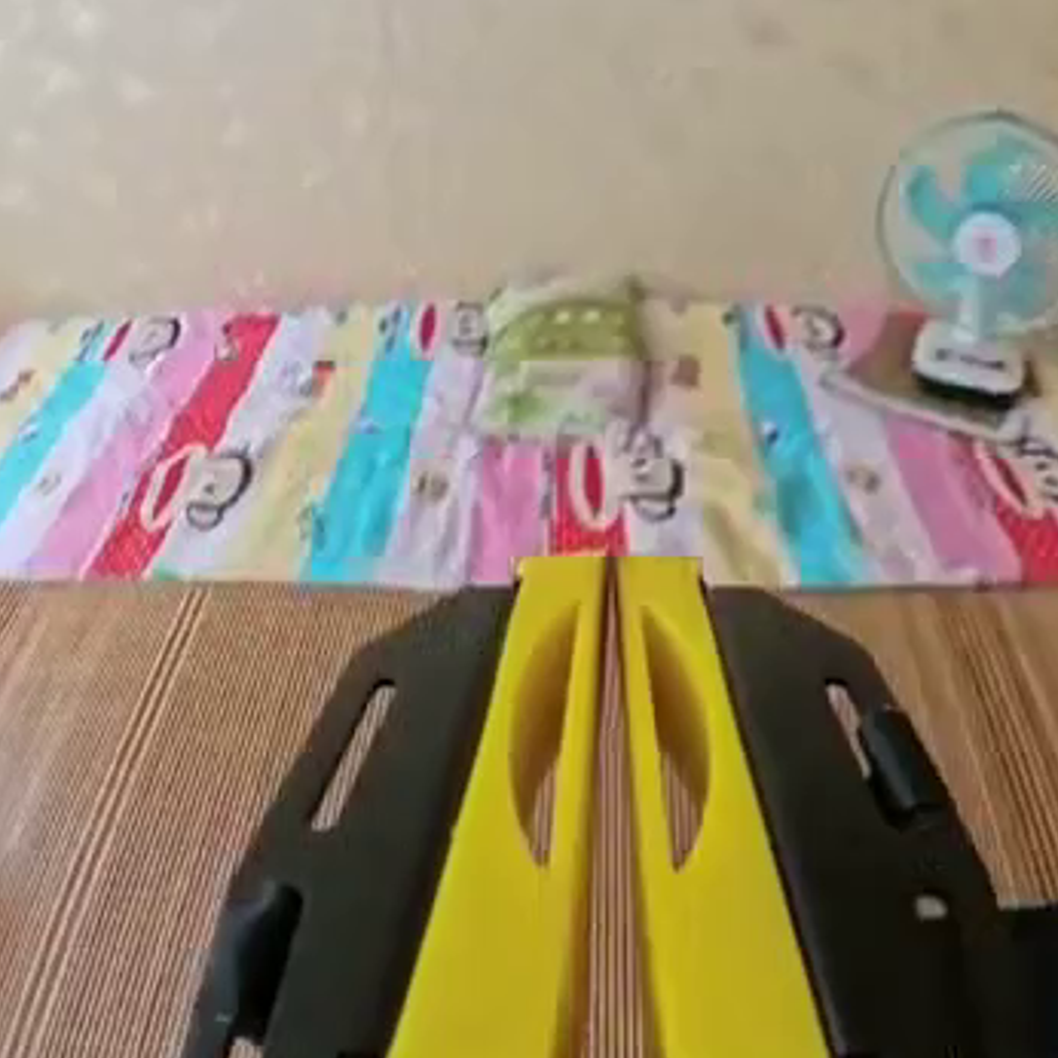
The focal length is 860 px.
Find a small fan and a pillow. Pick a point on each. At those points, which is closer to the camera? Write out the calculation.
Small fan: at (989, 224), depth ≈ 119.5 cm
Pillow: at (561, 359), depth ≈ 139.3 cm
Compare the depths: 119.5 < 139.3
Closer to the camera: small fan
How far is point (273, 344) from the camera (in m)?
1.515
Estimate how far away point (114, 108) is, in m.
1.319
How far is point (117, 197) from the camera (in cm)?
143.9
